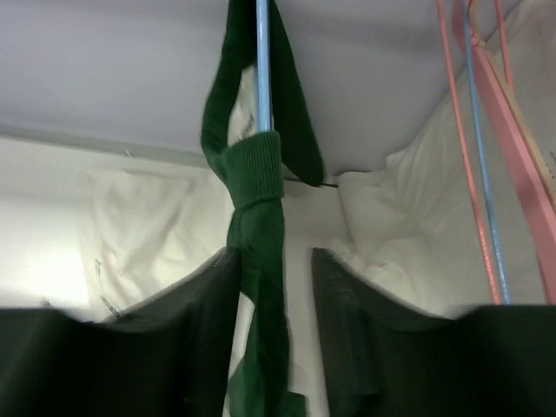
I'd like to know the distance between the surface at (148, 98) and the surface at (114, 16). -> 124 mm
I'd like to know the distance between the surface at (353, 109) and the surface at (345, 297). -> 437 mm
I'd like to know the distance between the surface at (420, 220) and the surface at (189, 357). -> 491 mm
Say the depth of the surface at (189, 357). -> 66 mm
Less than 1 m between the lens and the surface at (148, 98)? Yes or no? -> yes
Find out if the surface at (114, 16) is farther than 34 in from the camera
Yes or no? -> no
